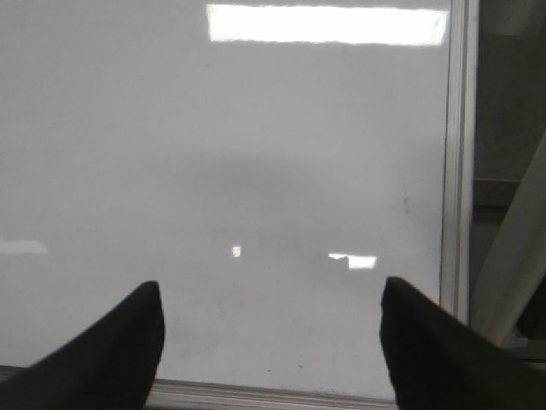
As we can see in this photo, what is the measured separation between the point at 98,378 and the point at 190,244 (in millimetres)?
234

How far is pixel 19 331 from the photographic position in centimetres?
30.5

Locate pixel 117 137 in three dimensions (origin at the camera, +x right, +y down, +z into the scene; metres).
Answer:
(-0.117, -0.043, 0.310)

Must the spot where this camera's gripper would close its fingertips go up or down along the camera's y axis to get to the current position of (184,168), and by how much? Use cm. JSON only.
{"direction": "up", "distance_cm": 5.2}

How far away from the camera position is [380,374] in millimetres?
297

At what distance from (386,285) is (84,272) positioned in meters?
0.260

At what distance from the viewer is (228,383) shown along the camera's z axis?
11.78 inches

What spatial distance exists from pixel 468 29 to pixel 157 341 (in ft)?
0.998

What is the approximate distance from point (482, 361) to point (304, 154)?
239mm

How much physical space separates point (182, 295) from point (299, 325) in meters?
0.087

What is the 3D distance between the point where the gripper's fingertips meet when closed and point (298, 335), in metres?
0.196

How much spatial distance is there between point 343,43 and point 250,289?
0.629ft

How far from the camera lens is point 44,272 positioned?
307 millimetres

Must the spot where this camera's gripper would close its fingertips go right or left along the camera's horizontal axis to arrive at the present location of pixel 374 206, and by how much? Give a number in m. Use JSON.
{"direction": "right", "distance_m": 0.070}

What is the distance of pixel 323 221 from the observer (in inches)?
11.95

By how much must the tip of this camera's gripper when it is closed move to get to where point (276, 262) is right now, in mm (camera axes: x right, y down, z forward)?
(0, 17, 186)

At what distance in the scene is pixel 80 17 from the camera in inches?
12.35

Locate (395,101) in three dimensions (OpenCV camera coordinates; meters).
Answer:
(0.087, -0.069, 0.306)

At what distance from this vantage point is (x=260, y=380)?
0.981 feet

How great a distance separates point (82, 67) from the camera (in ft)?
1.025

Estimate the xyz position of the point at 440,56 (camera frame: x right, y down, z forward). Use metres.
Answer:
(0.120, -0.101, 0.306)

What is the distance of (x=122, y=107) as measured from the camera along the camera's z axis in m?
0.311
